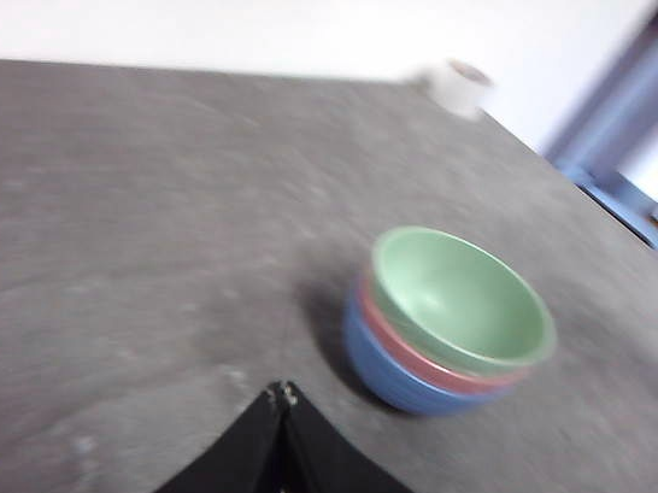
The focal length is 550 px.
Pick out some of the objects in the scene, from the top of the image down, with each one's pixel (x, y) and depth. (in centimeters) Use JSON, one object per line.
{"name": "green bowl", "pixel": [456, 303], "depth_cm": 50.5}
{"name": "pink bowl", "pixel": [392, 341], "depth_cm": 39.8}
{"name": "blue bowl", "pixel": [372, 363], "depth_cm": 42.4}

